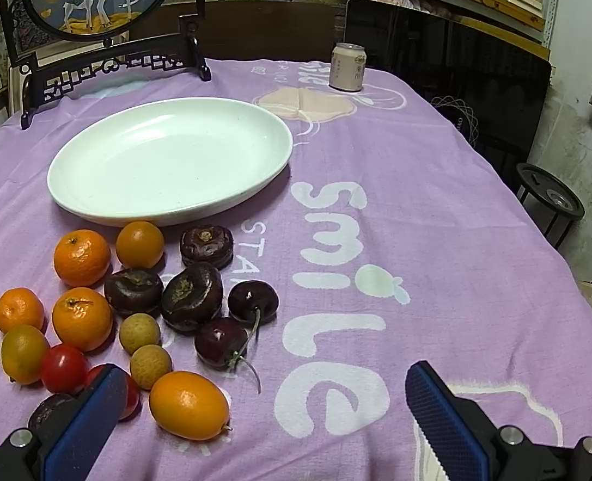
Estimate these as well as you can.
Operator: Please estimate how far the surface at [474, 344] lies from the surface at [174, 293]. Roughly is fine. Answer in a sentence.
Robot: They're about 8 inches apart.
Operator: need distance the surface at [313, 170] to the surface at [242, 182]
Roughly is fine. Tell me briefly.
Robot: Close to 3 inches.
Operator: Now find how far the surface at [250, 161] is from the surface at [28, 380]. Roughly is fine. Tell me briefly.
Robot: About 11 inches.
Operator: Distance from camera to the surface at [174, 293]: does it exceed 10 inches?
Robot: No.
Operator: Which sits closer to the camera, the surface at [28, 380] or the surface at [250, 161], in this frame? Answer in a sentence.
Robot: The surface at [28, 380] is nearer the lens.
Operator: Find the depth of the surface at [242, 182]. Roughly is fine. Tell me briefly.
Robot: Depth: 12 inches.
